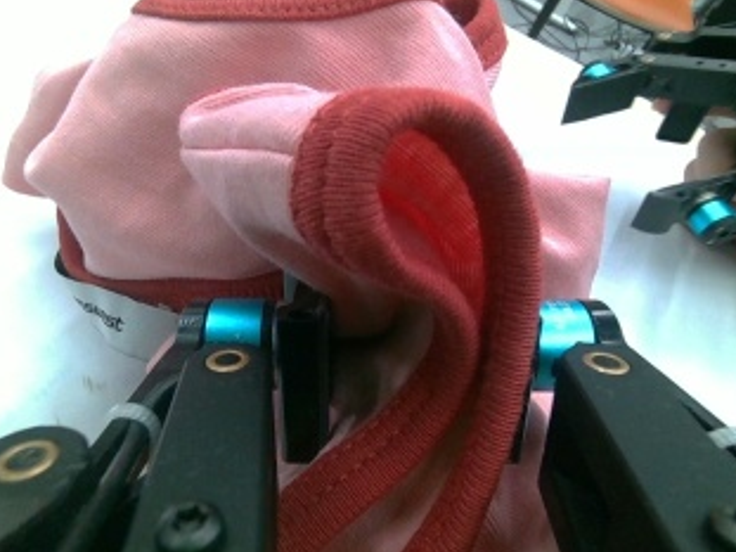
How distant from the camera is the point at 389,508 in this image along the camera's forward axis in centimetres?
8.6

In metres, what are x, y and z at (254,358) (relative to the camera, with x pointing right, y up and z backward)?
(-0.017, -0.013, -0.077)

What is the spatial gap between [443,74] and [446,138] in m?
0.03

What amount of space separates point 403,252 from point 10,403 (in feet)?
0.45

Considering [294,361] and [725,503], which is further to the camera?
[294,361]

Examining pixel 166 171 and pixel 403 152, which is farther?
pixel 166 171

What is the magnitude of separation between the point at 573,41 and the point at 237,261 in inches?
106.02

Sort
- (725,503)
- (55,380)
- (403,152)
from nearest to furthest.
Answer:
(725,503) → (403,152) → (55,380)

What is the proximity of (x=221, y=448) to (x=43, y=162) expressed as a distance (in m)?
0.10

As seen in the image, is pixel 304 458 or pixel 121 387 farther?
pixel 121 387

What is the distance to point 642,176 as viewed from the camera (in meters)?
0.36

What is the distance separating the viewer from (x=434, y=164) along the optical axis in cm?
8.0

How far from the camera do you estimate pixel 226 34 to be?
99mm

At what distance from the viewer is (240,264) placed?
10.9 centimetres

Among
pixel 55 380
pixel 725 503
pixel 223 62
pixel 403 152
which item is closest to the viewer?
pixel 725 503

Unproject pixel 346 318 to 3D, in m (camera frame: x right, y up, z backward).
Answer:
(-0.004, -0.008, -0.096)

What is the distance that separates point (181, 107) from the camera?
0.10 metres

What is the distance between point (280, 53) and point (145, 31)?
0.03m

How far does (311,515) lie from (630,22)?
187.4cm

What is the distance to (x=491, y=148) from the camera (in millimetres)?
75

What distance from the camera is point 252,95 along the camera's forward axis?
8.6 cm

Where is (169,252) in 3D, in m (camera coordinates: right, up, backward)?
(-0.045, 0.005, -0.113)

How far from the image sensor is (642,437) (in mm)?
62
